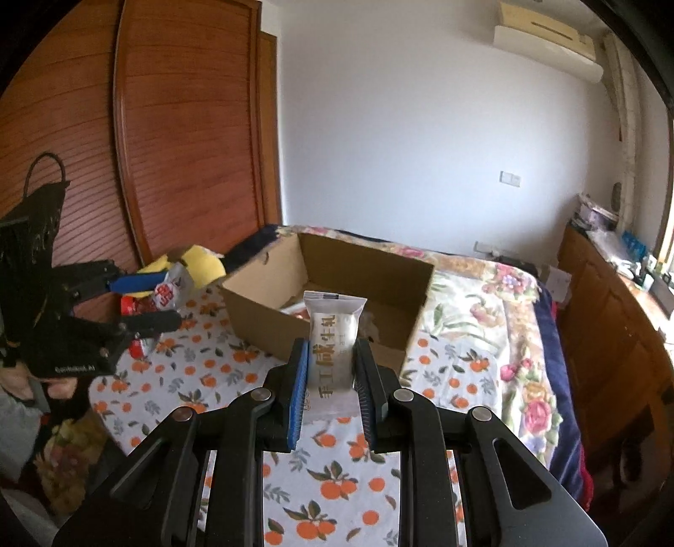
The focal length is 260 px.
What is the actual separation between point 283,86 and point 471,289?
216.2cm

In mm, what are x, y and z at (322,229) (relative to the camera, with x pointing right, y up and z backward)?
(-47, 289, -1502)

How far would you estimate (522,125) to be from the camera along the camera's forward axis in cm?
121.7

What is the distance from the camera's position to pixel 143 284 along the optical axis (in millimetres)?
189

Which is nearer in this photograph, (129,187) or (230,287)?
(230,287)

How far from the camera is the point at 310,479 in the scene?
252 millimetres

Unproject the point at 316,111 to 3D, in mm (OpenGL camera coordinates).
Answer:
(-115, 1384, -1823)

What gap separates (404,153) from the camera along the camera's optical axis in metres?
1.745

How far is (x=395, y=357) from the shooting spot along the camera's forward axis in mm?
289

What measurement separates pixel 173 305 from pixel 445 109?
6.554 feet

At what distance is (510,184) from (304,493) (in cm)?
208.5

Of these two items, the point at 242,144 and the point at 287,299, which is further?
the point at 242,144

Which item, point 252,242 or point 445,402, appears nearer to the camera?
point 445,402

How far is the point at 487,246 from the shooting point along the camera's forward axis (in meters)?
1.805

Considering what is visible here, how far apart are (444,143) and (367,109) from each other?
639 mm

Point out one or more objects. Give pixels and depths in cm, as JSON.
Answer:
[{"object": "orange-print bedspread", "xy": [337, 496], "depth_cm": 23.2}, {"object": "open brown cardboard box", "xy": [337, 269], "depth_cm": 55.6}, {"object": "slim white wrapped bar", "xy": [332, 336], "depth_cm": 11.3}]

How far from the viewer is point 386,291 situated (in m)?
0.522

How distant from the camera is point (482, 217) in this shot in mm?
1716
